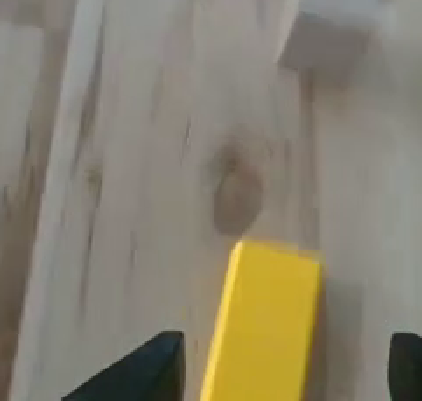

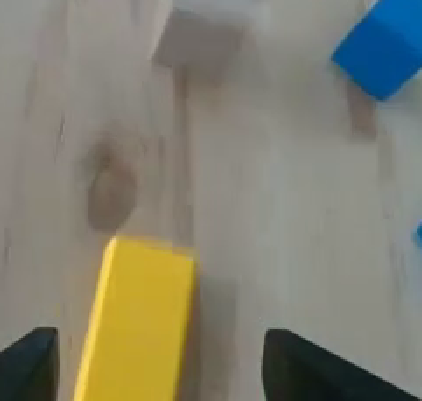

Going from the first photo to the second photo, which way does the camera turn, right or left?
Right.
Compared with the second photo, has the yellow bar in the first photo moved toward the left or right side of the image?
Right.
